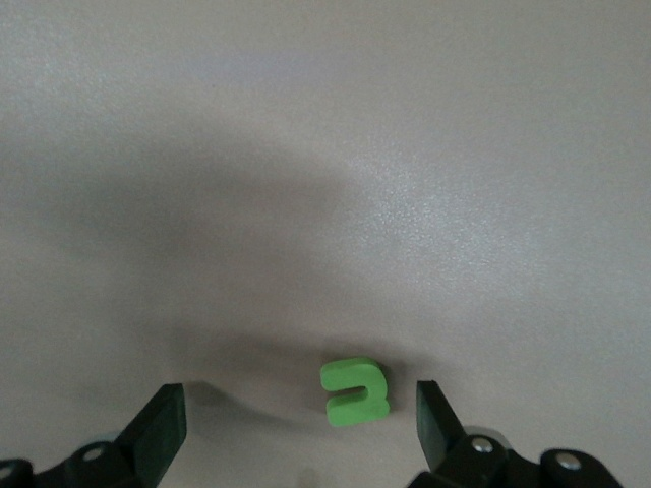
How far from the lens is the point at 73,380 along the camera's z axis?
0.488 feet

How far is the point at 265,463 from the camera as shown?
0.513ft

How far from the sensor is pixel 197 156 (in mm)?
143

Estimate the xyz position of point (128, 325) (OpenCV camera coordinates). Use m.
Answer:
(-0.075, 0.030, 0.148)

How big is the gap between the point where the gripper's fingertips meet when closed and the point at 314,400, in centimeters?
1.1

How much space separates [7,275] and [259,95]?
0.11 metres

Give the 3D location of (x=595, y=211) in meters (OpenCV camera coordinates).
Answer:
(0.105, -0.013, 0.153)

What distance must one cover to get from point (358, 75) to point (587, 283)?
12.1 cm

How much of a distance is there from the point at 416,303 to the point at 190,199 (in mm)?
94

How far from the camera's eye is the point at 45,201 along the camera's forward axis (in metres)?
0.14

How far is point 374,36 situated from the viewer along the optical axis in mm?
142

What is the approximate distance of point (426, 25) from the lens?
14.3cm

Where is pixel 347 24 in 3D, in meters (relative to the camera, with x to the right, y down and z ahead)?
(0.007, -0.080, 0.141)

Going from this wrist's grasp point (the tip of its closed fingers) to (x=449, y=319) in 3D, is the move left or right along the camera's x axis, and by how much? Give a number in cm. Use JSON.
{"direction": "right", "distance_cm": 5.8}

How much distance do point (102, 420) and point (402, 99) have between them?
0.17 m

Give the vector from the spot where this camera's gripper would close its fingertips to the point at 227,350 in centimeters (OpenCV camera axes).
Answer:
(-2.8, -2.0, -1.3)

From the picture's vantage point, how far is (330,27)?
0.462 ft

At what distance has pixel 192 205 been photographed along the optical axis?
0.14m

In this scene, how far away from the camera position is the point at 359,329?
15.3 cm

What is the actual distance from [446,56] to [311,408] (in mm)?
144

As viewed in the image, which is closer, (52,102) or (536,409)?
(52,102)

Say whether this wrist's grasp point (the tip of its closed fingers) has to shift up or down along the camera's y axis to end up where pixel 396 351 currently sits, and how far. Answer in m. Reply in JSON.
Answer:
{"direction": "up", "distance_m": 0.018}

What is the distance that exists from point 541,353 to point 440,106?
0.11 m
